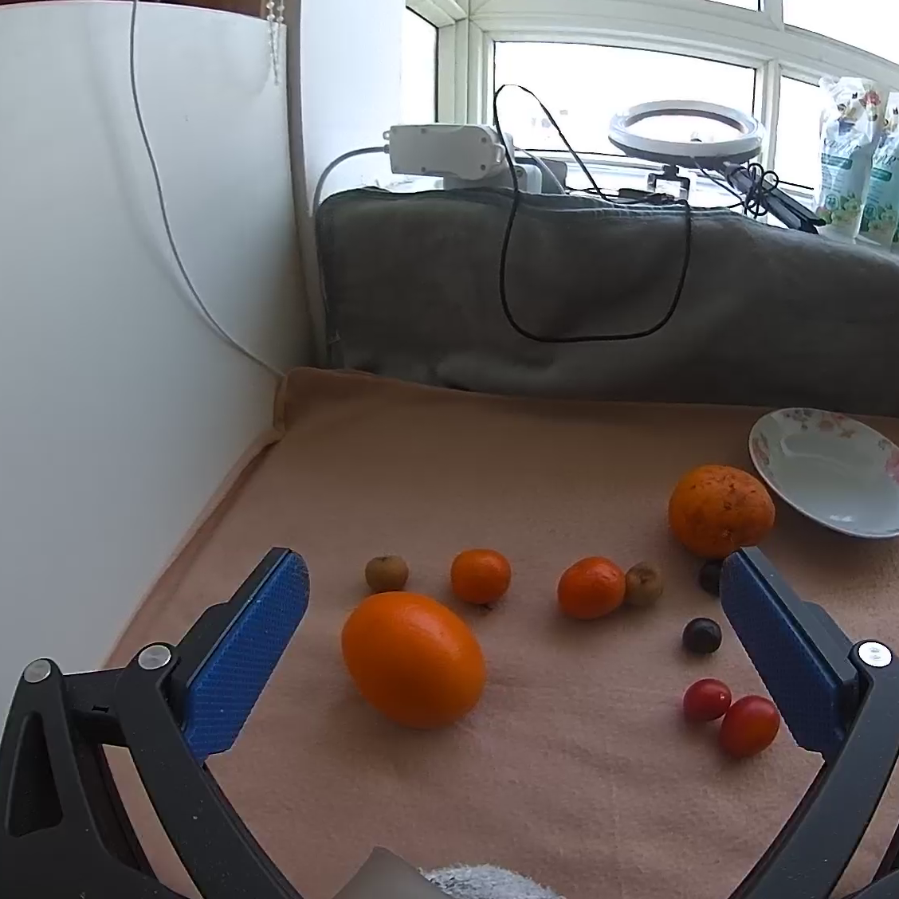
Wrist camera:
Between the rough orange at [721, 510] and the large smooth orange at [413, 659], the one lying at greater depth is the rough orange.
One of the small tangerines has a width of 4 cm.
The scene depth at the small tangerines is 28 cm.
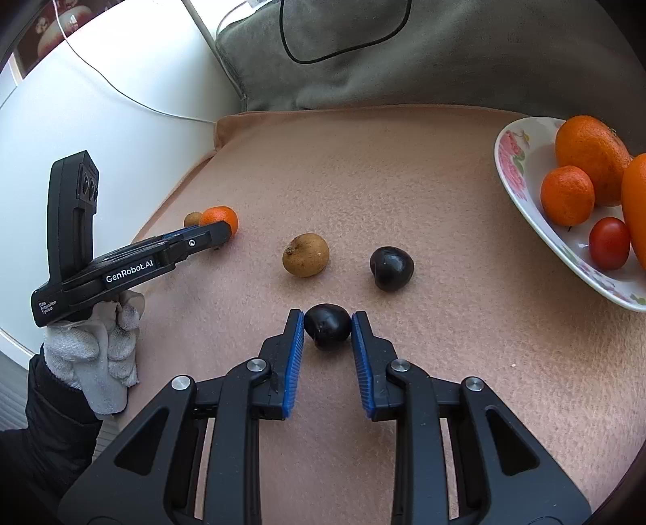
The dark plum has a width of 2 cm.
The scene depth at the dark plum is 13 cm.
